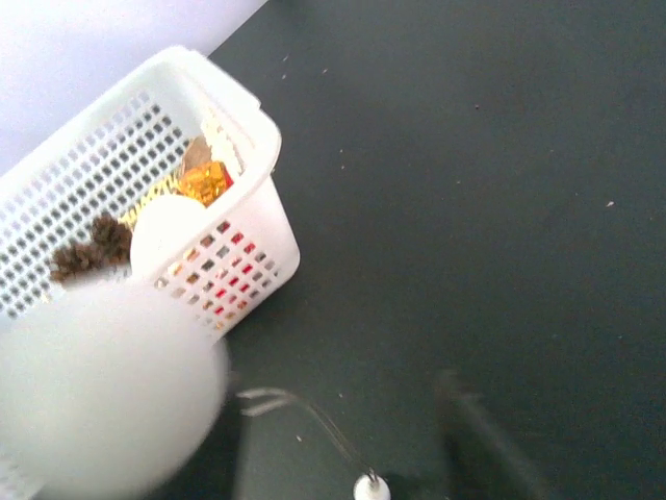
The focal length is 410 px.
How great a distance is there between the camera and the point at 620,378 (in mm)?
171

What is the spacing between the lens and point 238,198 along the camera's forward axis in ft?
0.605

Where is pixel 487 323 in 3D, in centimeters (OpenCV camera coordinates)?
(8.2, 3.7, 21.0)

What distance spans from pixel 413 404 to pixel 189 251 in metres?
0.136

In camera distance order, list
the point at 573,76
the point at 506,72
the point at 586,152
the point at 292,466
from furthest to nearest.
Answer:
the point at 506,72
the point at 573,76
the point at 586,152
the point at 292,466

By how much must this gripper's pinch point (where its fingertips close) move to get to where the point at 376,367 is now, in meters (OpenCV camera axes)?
(0.023, 0.030, 0.129)

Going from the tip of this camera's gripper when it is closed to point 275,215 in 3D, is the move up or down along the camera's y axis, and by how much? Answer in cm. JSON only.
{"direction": "up", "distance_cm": 5.4}

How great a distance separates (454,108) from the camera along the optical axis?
0.308 m

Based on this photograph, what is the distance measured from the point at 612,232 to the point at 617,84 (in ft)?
0.367

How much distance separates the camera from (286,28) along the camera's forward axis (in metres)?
0.535

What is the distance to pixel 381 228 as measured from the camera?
0.276 m

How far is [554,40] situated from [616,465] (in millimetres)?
284

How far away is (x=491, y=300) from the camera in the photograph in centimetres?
21.5

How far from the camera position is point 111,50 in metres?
0.577

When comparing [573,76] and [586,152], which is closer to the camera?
[586,152]

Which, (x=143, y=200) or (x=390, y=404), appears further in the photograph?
(x=143, y=200)

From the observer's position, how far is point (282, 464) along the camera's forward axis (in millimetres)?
218

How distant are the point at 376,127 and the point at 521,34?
0.438 ft

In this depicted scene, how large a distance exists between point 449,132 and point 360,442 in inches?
8.51

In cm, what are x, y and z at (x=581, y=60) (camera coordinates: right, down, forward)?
(17.3, -13.1, 27.7)

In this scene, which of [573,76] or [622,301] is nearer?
[622,301]

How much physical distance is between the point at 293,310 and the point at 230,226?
8.7 centimetres

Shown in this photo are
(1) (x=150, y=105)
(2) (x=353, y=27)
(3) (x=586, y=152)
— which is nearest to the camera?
(3) (x=586, y=152)

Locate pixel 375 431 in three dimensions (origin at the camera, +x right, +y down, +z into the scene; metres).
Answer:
(0.023, 0.091, 0.206)

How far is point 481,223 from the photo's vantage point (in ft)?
0.797

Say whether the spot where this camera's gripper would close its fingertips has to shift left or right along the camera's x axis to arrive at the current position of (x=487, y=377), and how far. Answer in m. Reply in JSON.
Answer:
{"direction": "right", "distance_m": 0.074}

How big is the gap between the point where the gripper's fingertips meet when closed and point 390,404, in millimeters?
126
